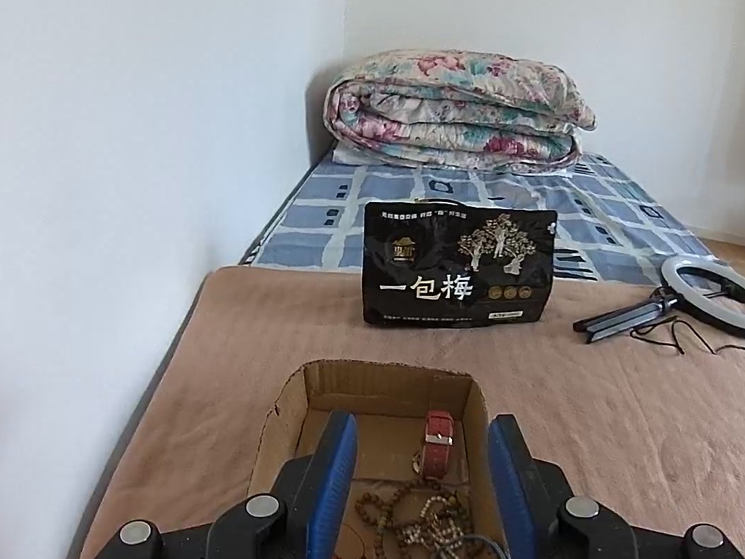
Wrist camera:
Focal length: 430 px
Planning a pinch grasp: is the black snack bag at (439, 266) narrower than the 100 mm finger gap?
(A) Yes (B) No
B
How far does the camera sit from the floral quilt at (411, 108)?
(A) 1047 mm (B) 582 mm (C) 1882 mm (D) 3383 mm
A
In terms of depth, which comes first from the camera: the black snack bag at (439, 266) or the cardboard box at (388, 399)?
(A) the black snack bag (B) the cardboard box
B
Compute the norm of the vector from the floral quilt at (411, 108) to the cardboard box at (388, 399).
(A) 891 mm (B) 416 mm (C) 194 mm
A
